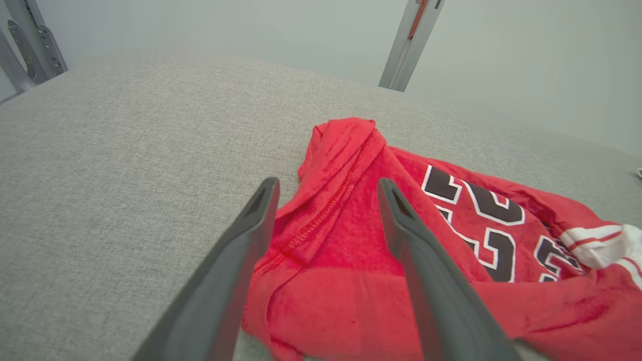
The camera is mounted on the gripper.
For the jersey at (341, 235) versus the spot at (460, 318), the deeper object is the jersey at (341, 235).
From where the picture was taken, the spot at (163, 82) is about 283 millimeters away.
The spot at (50, 168) sits 175 millimeters from the camera.
Measured from the camera, the farther of the spot at (531, 336) and the spot at (87, 18) is the spot at (87, 18).
The estimated depth of the spot at (565, 67) from the camera is 638 millimeters.
The spot at (460, 318) and the jersey at (341, 235) are 120 millimeters apart.
